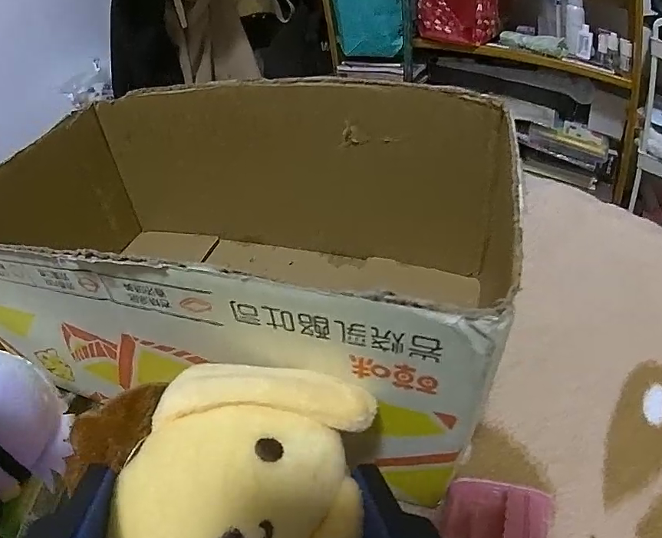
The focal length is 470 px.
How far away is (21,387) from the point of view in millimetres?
151

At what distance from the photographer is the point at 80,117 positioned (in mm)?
252

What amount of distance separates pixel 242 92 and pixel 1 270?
14.6 cm

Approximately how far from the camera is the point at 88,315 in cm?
14.9

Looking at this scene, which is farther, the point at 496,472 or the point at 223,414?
the point at 496,472

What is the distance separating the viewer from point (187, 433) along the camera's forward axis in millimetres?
104

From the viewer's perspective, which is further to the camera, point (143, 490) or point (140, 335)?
point (140, 335)

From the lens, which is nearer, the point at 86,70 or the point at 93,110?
the point at 93,110

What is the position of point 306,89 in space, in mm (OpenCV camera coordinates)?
(-9, -89, 223)

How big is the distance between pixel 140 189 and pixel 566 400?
280mm

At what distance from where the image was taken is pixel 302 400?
11.5 centimetres

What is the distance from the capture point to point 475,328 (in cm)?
10.2

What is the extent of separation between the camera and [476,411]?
0.409ft

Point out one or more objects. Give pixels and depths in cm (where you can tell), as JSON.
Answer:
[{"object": "beige rug", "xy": [657, 318]}, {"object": "open cardboard box", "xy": [235, 211], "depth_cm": 28.5}, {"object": "yellow dog plush", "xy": [235, 518], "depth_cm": 9.3}, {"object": "shelf", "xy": [531, 56], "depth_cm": 82.9}]

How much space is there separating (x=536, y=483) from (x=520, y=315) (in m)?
0.105

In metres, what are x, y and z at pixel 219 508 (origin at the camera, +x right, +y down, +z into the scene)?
(-0.024, 0.053, 0.093)

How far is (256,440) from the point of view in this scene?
0.338 feet

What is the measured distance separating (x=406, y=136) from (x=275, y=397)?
15.6cm
